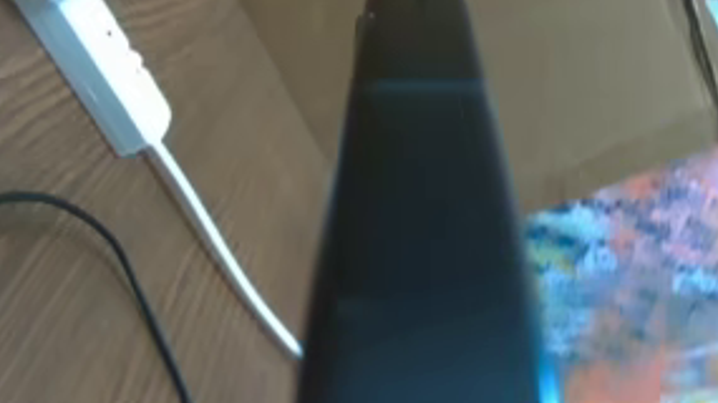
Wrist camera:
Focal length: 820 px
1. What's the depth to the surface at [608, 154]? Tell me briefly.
The depth is 94.5 cm.
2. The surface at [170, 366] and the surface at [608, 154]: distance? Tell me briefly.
Somewhere around 62.2 cm.
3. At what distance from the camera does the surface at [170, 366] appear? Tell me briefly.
Maybe 50.1 cm.
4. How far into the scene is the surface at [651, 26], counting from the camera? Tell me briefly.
Close to 87.5 cm.
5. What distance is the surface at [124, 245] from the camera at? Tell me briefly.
Approximately 50.5 cm.
